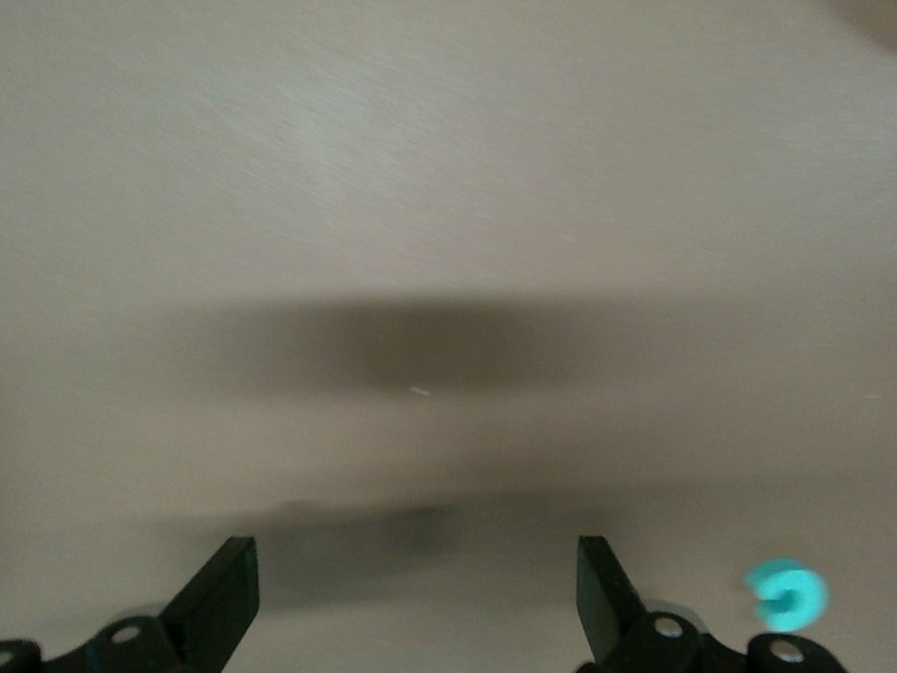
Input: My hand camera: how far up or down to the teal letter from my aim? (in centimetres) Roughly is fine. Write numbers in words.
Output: Down: three centimetres.
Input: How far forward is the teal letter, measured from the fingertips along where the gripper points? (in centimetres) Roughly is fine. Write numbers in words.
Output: Three centimetres.
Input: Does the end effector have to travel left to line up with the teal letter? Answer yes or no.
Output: No.
